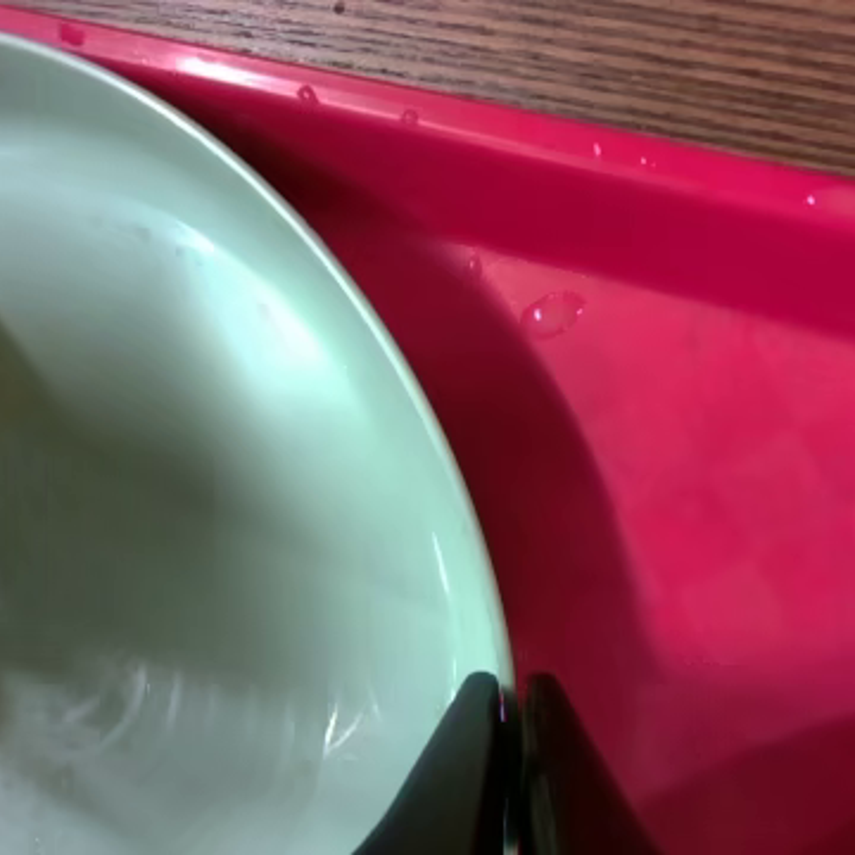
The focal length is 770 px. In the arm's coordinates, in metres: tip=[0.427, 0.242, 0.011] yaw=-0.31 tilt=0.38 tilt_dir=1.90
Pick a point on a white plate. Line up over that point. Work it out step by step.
White plate: at (236, 606)
Spot straight below the gripper: (536, 655)
Error right in the image ≈ -0.046 m
Error up in the image ≈ 0.004 m
Image right, in the arm's axes = (cos(yaw), sin(yaw)) = (cos(-0.31), sin(-0.31)) = (0.952, -0.305)
Image up, in the arm's axes = (-sin(yaw), cos(yaw)) = (0.305, 0.952)
Move = error right × image right + error up × image up = -0.046 × (0.952, -0.305) + 0.004 × (0.305, 0.952) = (-0.043, 0.018) m
New position = tip + move = (0.427, 0.242) + (-0.043, 0.018) = (0.384, 0.260) m
Distance to move = √((-0.043)² + 0.018²) = 0.047 m
Lined up before moving (within 0.02 m)? 0.047 ≥ 0.02, so no
